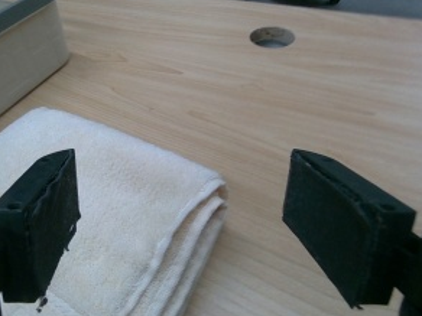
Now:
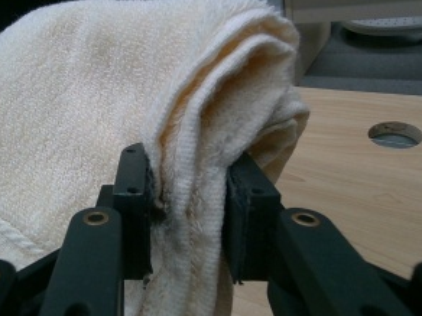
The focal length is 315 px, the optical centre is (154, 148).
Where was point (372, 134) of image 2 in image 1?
[254, 39]
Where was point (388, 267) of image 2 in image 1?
[238, 141]
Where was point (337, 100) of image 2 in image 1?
[229, 8]
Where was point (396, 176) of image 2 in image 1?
[264, 69]
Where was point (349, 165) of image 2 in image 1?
[226, 60]
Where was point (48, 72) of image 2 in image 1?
out of view
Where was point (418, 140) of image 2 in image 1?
[290, 42]
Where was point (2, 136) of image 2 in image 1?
out of view
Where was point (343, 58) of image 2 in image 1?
hidden
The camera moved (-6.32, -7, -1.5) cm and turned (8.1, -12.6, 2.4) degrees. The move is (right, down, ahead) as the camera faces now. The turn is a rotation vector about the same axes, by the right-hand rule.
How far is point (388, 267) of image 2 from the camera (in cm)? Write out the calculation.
Same point in image 1: (238, 141)
Lens distortion: small
Without the rotation = (238, 141) rotated by (-8.1, 12.6, -2.4) degrees = (320, 182)
Shift in y = 182 - 267 = -85 px
Pixels from centre = 182 - 148 = 34 px
Depth = (focal length · move down - pixels from centre · move ahead) / shift = (315 · (-7) - 34 · (-1.5)) / (-85) = (-2205 - (-51)) / (-85) = -2154 / (-85) = 25.3 cm
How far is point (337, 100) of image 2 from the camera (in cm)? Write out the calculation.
Same point in image 1: (229, 8)
Lens distortion: small
Without the rotation = (229, 8) rotated by (-8.1, 12.6, -2.4) degrees = (296, 46)
Shift in y = 46 - 100 = -54 px
Pixels from centre = 46 - 148 = -102 px
Depth = (focal length · move down - pixels from centre · move ahead) / shift = (315 · (-7) - (-102) · (-1.5)) / (-54) = (-2205 - 153) / (-54) = -2358 / (-54) = 43.7 cm
